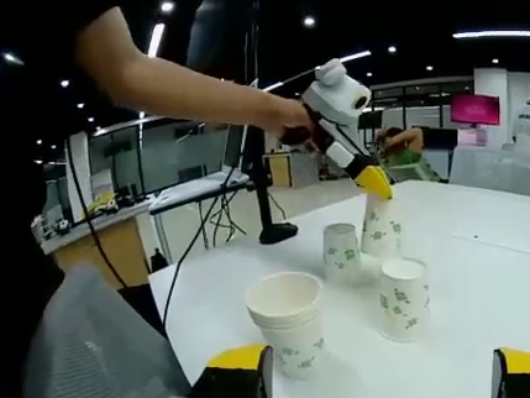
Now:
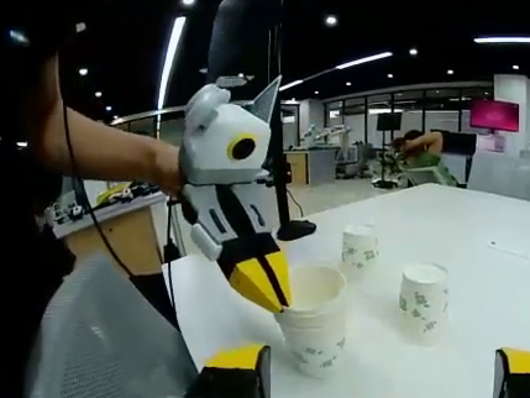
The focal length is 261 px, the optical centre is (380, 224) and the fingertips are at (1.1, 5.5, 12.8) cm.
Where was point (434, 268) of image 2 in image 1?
[414, 264]
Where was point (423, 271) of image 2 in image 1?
[402, 267]
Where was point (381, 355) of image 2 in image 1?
[363, 353]
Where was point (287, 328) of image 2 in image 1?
[265, 329]
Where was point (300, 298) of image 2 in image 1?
[278, 300]
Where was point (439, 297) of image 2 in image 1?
[419, 292]
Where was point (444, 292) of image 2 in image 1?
[424, 287]
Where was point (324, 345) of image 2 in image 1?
[300, 346]
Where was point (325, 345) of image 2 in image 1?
[301, 346]
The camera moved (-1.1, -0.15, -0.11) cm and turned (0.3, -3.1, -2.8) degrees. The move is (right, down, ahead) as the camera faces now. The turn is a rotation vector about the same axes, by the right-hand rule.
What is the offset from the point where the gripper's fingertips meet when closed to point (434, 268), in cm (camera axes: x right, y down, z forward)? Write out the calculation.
In image 1: (414, 264)
Lens distortion: small
With the camera's turn undone = (414, 264) rotated by (-0.3, 3.1, 2.8) degrees = (426, 268)
Shift in x = 426 - 434 = -8 px, too small to triangulate
Depth: about 30.3 cm
Right of the camera: about 6.5 cm
Down from the camera: about 5.2 cm
Offset = (right, down, depth) - fingertips = (6.5, 5.2, 30.3) - (1.1, 5.5, 12.8) = (5.4, -0.3, 17.5) cm
If I closed now, would that point be between the fingertips? no
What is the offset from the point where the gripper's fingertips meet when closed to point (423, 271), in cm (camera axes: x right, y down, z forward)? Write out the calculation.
In image 1: (402, 267)
Lens distortion: small
With the camera's turn undone = (402, 267) rotated by (-0.3, 3.1, 2.8) degrees = (414, 270)
Shift in x = 414 - 423 = -9 px, too small to triangulate
Depth: about 29.6 cm
Right of the camera = (x - centre x) * depth / focal length = (423 - 380) * 29.6 / 261 = 4.9 cm
Down from the camera = (y - centre y) * depth / focal length = (271 - 224) * 29.6 / 261 = 5.3 cm
Offset = (right, down, depth) - fingertips = (4.9, 5.3, 29.6) - (1.1, 5.5, 12.8) = (3.8, -0.2, 16.8) cm
If I closed now, would that point be between the fingertips? no
